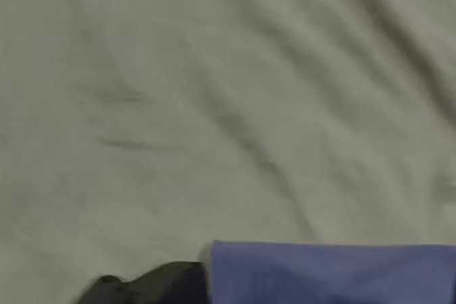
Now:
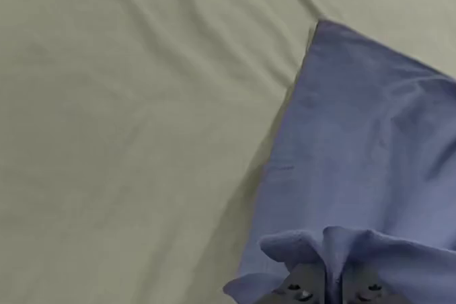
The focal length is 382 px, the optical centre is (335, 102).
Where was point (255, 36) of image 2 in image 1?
[186, 7]
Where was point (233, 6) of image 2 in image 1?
out of view
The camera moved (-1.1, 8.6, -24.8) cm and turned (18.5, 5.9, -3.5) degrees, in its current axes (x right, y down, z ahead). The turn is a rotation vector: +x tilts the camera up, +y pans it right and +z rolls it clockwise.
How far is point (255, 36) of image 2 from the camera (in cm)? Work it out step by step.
In image 1: (186, 7)
Lens distortion: too large to triangulate
Depth by eye ≈ 45.6 cm
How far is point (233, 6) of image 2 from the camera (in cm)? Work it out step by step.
In image 1: out of view, so can't triangulate
Depth by eye ≈ 49.7 cm
